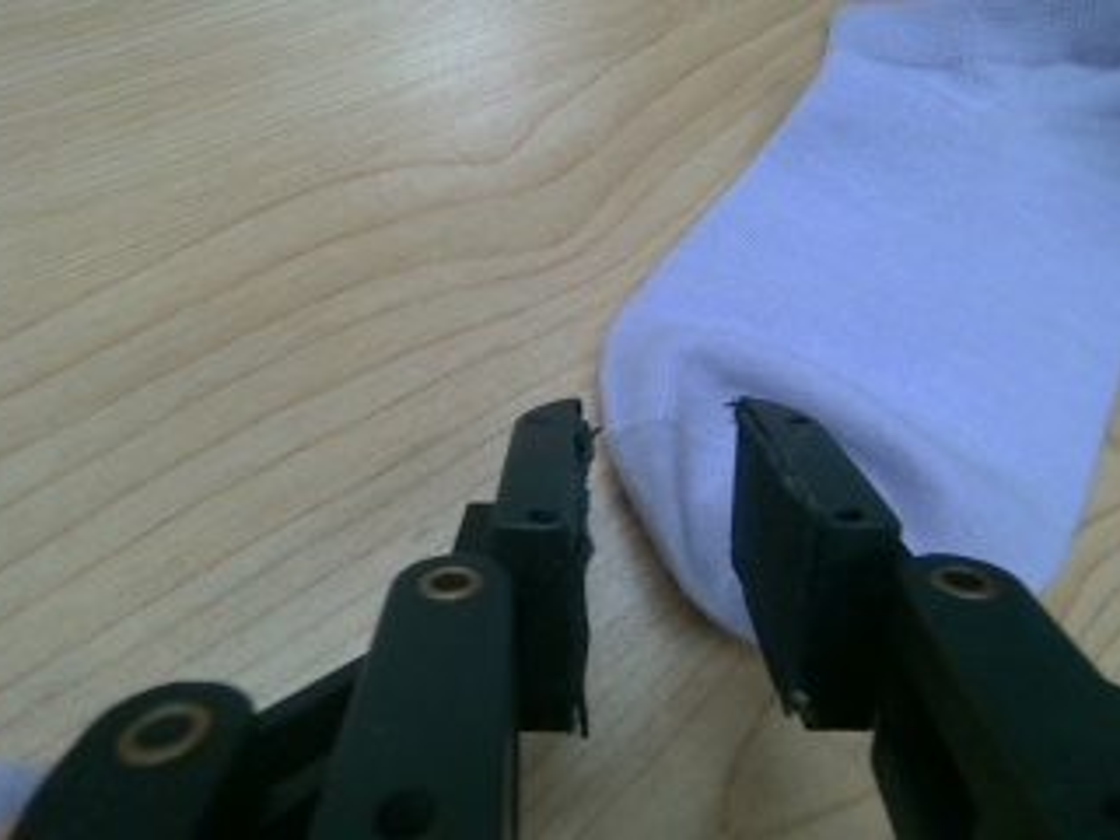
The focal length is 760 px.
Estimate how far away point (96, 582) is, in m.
0.11
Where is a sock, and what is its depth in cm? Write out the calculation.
Location: (904, 288)
Edges: (715, 207), (1111, 401)
Span in pixels = √((1111 - 715)² + (401 - 207)²) = 441 px
Real span ≈ 8.0 cm
Depth = focal length × real span / span in pixels = 760 × 8.0 / 441 = 13.8 cm
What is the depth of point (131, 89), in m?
0.16
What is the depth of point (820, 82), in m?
0.17
